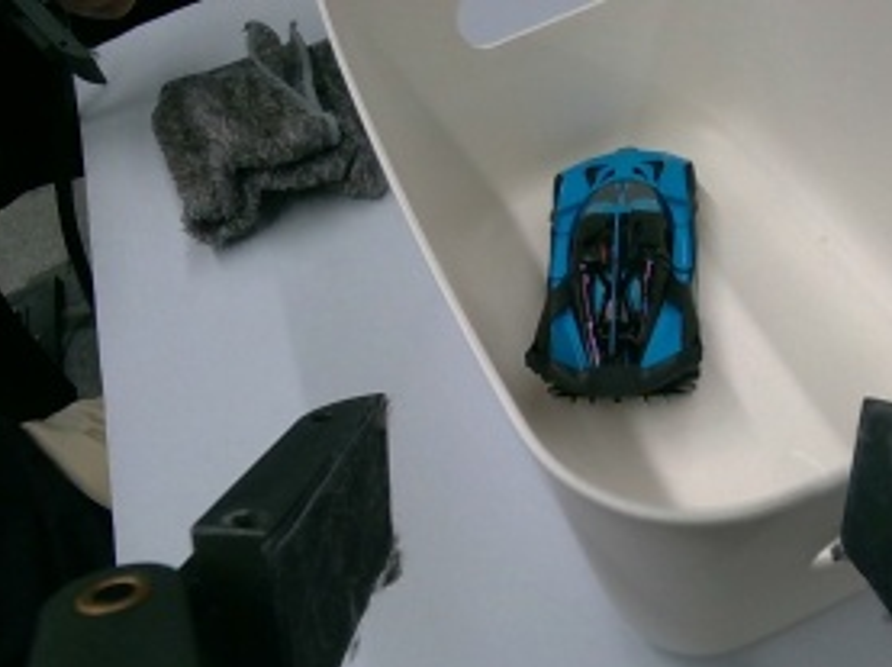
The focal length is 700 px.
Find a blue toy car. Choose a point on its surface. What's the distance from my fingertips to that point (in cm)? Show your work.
Where the fingertips would meet: pixel (605, 427), depth: about 11.2 cm
Blue toy car: pixel (619, 269), depth: about 29.1 cm
Ahead = object depth - fingertip depth = 29.1 - 11.2 = 17.9 cm
Right of the fingertips: about 2.0 cm
Down from the fingertips: about -5.5 cm
Total distance = sqrt(ahead^2 + right^2 + down^2) = sqrt(17.9^2 + 2.0^2 + (-5.5)^2) = 18.8 cm
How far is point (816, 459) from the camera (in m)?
0.270
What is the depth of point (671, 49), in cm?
33.7
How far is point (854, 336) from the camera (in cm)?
29.1
